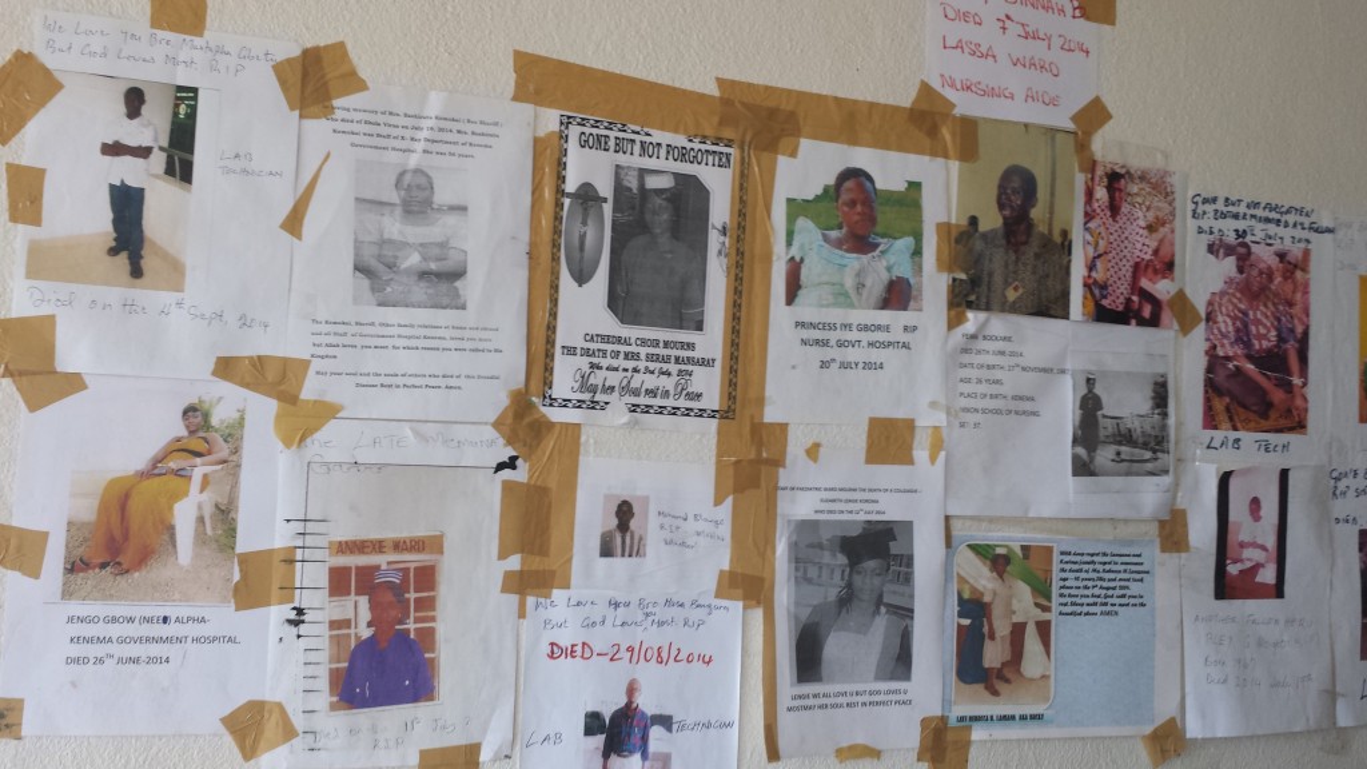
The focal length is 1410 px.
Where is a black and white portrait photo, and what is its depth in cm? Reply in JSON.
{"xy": [660, 250], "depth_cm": 136.0}
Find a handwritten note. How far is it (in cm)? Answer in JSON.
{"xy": [634, 665], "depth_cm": 133.8}
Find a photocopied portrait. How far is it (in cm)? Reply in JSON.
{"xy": [851, 601], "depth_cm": 140.5}
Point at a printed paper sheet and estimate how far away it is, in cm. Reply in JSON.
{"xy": [159, 198], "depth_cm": 124.4}
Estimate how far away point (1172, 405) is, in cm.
151.9
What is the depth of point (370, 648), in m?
1.274
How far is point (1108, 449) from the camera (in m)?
1.492
